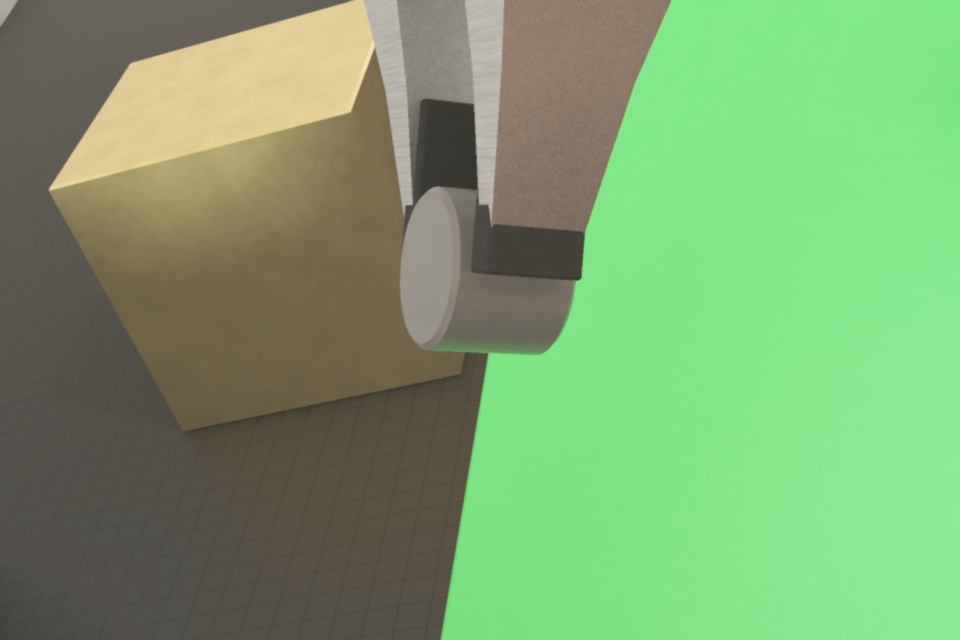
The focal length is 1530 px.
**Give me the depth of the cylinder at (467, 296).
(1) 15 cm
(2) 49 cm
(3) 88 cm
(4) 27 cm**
4

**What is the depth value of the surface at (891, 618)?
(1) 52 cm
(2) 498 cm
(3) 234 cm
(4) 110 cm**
1

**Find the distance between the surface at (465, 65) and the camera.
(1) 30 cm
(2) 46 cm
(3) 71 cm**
1

